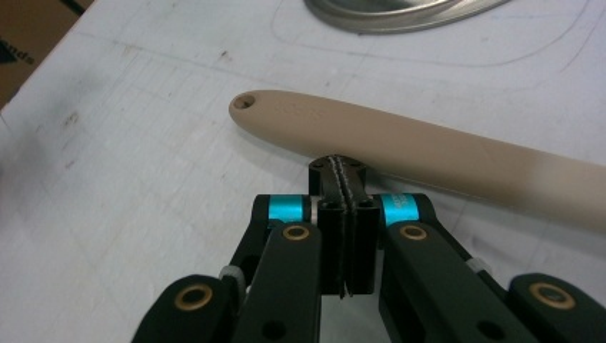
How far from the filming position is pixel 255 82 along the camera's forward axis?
16.3 centimetres

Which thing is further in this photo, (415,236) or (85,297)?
(85,297)

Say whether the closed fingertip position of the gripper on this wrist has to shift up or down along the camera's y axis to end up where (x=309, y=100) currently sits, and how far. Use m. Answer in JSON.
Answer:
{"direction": "up", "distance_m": 0.030}

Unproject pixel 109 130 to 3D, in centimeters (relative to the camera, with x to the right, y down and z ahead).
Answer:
(-13.4, -2.8, 21.4)

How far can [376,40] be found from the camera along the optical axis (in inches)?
5.39

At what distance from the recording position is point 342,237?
7.3 centimetres

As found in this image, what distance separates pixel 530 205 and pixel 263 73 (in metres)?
0.13

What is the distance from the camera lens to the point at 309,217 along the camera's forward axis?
0.08 metres

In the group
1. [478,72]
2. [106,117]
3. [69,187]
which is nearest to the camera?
[478,72]

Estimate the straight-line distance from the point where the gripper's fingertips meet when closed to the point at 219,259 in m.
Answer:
0.05

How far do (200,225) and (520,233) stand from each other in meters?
0.12

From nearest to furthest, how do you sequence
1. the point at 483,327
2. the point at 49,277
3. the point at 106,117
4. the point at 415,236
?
the point at 483,327
the point at 415,236
the point at 49,277
the point at 106,117

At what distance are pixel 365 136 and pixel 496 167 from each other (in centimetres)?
3.3

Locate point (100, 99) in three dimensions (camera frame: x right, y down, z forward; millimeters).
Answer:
(-160, -57, 244)

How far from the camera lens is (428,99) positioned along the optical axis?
0.11m

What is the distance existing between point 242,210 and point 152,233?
5.2 cm

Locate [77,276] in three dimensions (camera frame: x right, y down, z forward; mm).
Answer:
(-117, 55, 160)

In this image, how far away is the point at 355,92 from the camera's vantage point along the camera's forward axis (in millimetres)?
130

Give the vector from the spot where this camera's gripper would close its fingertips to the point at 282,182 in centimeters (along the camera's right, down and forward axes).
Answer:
(-1.7, -0.2, 1.4)

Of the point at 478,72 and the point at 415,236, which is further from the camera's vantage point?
the point at 478,72

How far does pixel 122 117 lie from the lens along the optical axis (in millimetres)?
214

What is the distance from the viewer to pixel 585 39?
0.10m

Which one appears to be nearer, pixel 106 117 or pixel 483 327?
pixel 483 327

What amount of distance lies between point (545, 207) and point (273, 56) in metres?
0.14

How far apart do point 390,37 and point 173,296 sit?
0.13 meters

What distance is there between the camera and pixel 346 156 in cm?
9.2

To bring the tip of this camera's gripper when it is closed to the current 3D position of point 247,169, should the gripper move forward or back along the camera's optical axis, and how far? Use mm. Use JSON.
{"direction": "forward", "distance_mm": 26}
